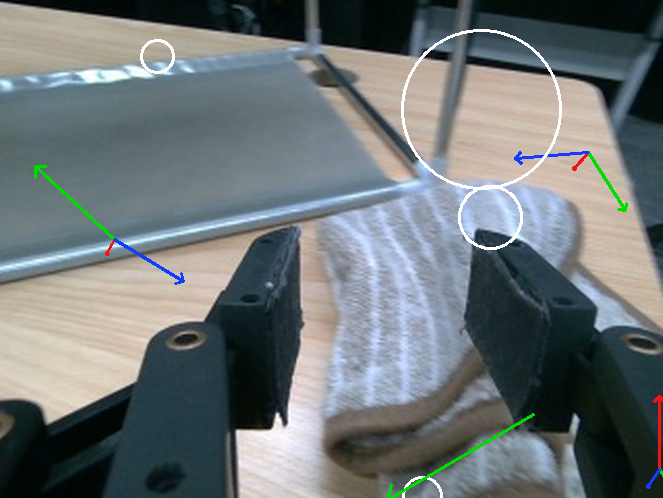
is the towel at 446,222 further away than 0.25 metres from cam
No
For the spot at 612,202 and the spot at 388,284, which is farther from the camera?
spot at 612,202
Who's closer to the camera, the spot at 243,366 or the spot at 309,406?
spot at 243,366
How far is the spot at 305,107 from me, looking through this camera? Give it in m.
0.389
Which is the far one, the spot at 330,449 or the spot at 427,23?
spot at 427,23
